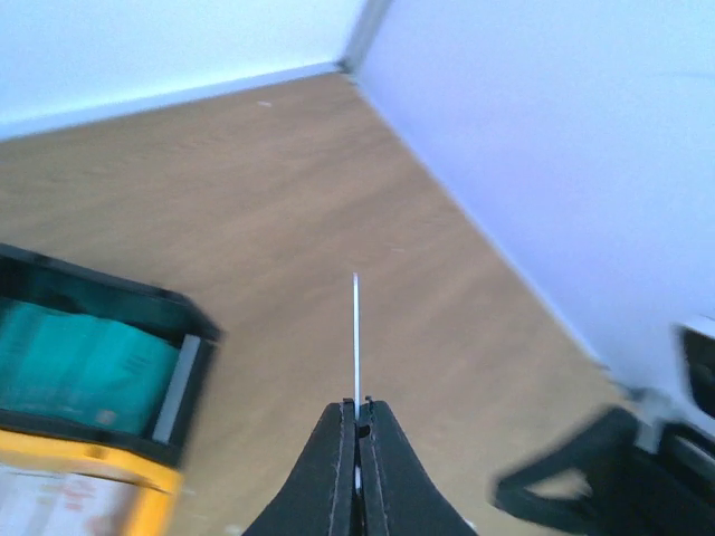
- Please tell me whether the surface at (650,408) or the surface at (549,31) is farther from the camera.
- When the surface at (650,408) and the surface at (549,31) are compared by camera distance, the farther is the surface at (650,408).
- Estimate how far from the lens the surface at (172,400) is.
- The distance between the camera and the surface at (172,400) comes out to 0.333 m.
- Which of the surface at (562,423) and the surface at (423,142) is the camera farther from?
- Of the surface at (562,423) and the surface at (423,142), the one sitting further away is the surface at (423,142).
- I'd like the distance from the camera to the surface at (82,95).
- The z-distance from the camera to the surface at (82,95) is 0.481 m.
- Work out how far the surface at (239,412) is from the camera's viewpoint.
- The camera sees the surface at (239,412) at a depth of 0.402 m.
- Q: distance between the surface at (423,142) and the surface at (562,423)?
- The surface at (562,423) lies at a distance from the surface at (423,142) of about 0.467 m.
